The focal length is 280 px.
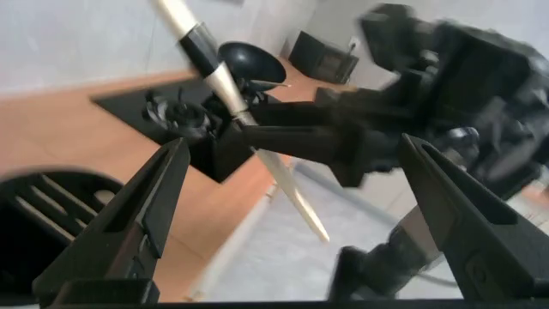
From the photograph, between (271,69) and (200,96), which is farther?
(271,69)

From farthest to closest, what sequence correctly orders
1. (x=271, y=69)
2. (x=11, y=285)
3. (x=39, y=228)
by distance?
(x=271, y=69), (x=39, y=228), (x=11, y=285)

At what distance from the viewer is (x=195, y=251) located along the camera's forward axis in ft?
1.597

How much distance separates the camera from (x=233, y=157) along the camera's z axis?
79.5 centimetres

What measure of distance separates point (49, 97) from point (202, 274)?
0.574 meters

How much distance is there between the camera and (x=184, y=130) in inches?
29.62

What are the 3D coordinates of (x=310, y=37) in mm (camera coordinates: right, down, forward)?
(220, -748, 1709)

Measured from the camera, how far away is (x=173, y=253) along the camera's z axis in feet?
1.511

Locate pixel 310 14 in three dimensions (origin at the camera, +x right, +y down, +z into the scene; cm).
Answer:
(24.8, -100.5, 192.4)

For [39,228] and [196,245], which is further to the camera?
[196,245]

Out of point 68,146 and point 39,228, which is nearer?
point 39,228

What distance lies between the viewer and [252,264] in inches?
60.11

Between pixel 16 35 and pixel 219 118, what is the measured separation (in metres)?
0.494

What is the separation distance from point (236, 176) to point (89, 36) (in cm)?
52.9

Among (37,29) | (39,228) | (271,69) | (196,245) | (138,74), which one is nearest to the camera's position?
(39,228)

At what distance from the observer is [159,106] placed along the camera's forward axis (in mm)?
750

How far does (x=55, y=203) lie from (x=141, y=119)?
1.800 ft

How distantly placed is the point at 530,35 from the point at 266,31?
1437 millimetres

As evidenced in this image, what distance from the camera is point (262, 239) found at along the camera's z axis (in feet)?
5.519

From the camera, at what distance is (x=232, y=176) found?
2.371 feet

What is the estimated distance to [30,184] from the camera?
0.241m

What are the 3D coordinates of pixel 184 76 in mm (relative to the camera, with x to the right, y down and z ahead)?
(-338, -309, 1044)

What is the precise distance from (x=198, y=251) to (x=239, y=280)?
103.0 centimetres
